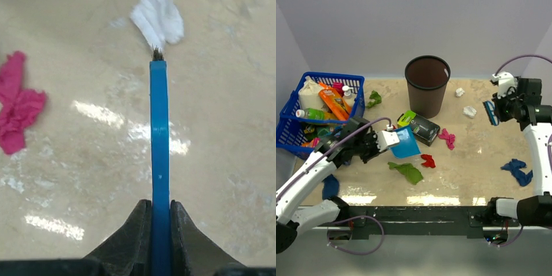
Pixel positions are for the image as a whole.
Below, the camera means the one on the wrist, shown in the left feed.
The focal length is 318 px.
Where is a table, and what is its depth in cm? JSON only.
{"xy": [271, 117], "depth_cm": 42.6}
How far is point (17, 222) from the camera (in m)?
0.38
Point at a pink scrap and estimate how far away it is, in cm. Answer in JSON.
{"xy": [14, 109], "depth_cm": 35.6}
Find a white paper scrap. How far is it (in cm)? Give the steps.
Pixel: (157, 19)
Edges: (141, 31), (176, 7)
Span in the image = sqrt((176 - 141)^2 + (31 - 7)^2) = 42 px
Actual span: about 5.3 cm
Depth = focal length * actual span / span in the image = 318 * 5.3 / 42 = 40.1 cm
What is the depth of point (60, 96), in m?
0.38
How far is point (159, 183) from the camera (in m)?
0.12
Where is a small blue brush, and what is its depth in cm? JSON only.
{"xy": [158, 125], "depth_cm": 12.0}
